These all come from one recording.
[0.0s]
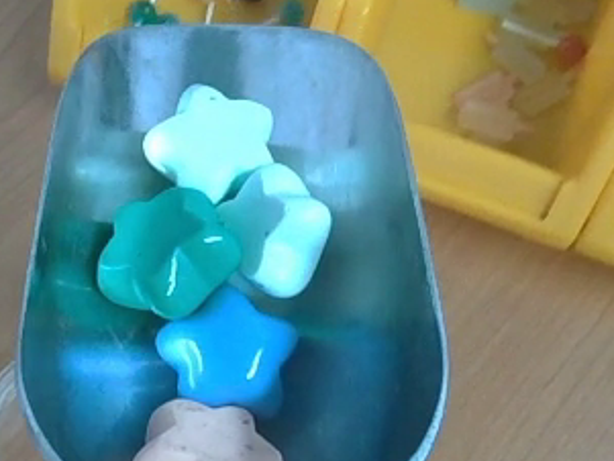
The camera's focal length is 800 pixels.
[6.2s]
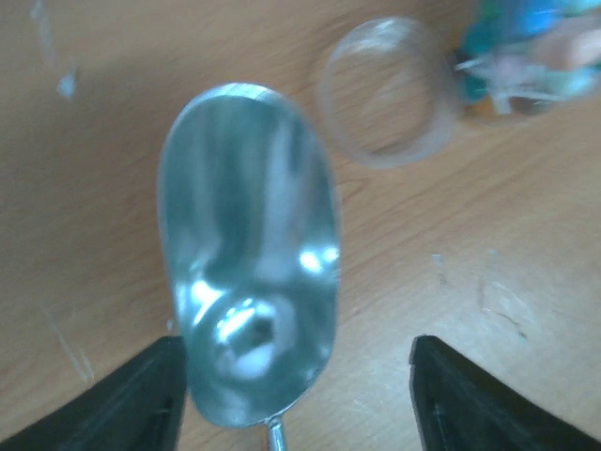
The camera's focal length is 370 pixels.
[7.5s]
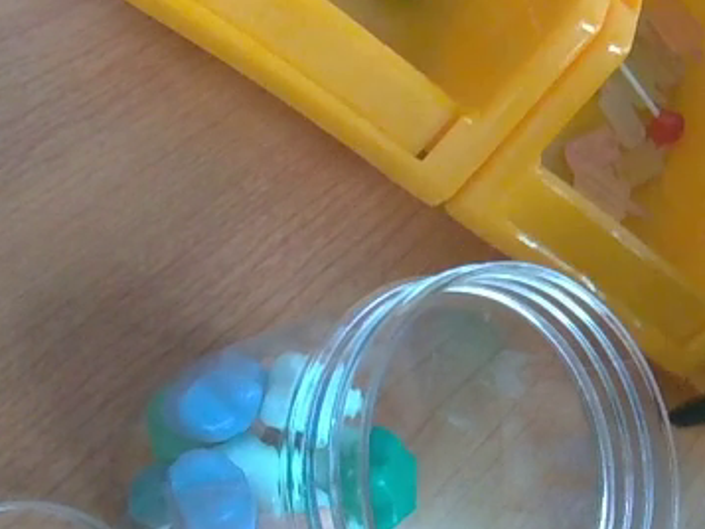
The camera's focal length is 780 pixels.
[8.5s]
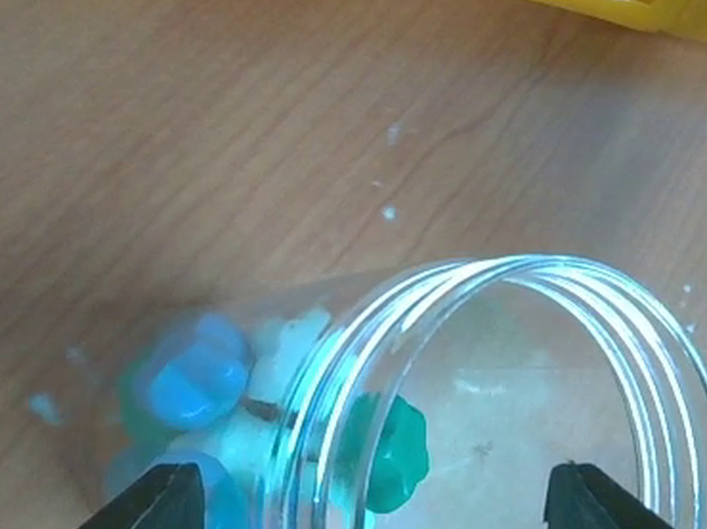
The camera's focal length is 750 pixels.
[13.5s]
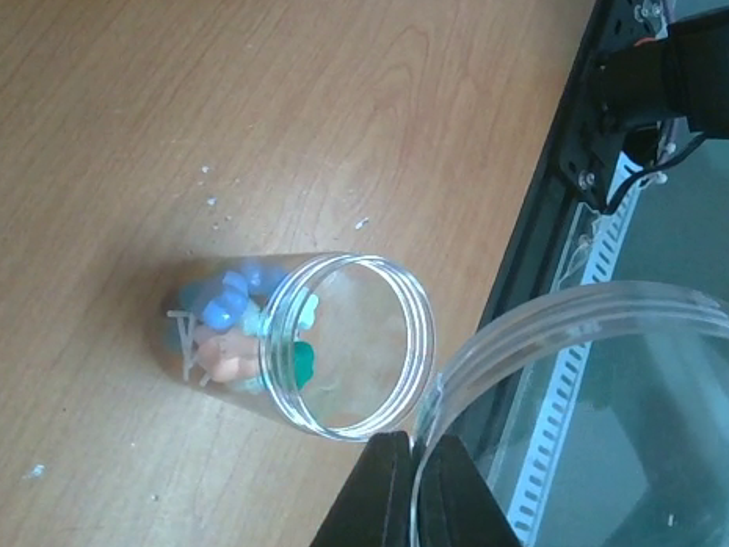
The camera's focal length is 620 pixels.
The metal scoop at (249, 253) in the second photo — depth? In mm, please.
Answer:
It's 122 millimetres away.
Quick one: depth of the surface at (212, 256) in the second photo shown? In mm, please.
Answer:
Approximately 117 millimetres.
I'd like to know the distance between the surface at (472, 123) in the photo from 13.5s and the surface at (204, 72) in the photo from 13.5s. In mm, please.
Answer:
It's about 187 millimetres.
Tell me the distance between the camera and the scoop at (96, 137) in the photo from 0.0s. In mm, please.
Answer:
Roughly 141 millimetres from the viewpoint.
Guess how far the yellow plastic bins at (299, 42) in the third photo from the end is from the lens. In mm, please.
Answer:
I'd say 207 millimetres.
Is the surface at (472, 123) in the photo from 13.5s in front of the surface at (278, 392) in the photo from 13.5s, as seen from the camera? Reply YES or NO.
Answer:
NO
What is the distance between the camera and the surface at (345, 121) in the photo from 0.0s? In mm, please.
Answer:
Estimated at 146 millimetres.
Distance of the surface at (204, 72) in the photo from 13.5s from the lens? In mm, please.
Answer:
The depth is 296 millimetres.
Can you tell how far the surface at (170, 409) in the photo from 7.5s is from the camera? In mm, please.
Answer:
165 millimetres.
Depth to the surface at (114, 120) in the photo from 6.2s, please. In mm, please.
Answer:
Around 154 millimetres.
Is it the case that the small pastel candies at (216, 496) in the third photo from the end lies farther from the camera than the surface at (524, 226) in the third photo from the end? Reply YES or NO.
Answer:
NO
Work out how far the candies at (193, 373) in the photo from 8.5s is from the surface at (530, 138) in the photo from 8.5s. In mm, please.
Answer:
Straight line: 159 millimetres.
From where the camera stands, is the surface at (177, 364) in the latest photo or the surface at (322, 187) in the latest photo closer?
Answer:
The nearer one is the surface at (177, 364) in the latest photo.
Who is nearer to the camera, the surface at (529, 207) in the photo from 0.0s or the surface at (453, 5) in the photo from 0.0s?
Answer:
The surface at (529, 207) in the photo from 0.0s is closer to the camera.
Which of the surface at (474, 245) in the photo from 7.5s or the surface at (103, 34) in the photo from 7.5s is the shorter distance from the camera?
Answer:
Going with the surface at (103, 34) in the photo from 7.5s.
